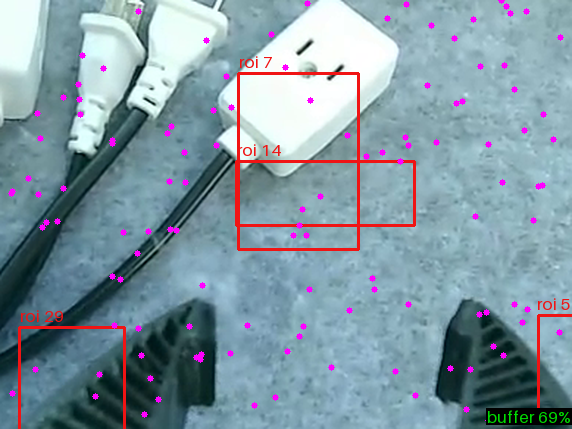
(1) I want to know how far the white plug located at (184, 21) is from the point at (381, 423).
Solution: ~12.5 centimetres
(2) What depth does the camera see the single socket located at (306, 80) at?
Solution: ~18.0 centimetres
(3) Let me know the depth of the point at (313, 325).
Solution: ~17.6 centimetres
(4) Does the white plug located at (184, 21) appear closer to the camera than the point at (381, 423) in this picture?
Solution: No
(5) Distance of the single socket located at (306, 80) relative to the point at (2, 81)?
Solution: ~8.0 centimetres
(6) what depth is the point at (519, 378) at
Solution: ~10.3 centimetres
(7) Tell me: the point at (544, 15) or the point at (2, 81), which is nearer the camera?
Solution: The point at (2, 81)
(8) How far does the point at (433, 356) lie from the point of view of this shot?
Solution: ~17.6 centimetres
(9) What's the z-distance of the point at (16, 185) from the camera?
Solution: ~18.4 centimetres
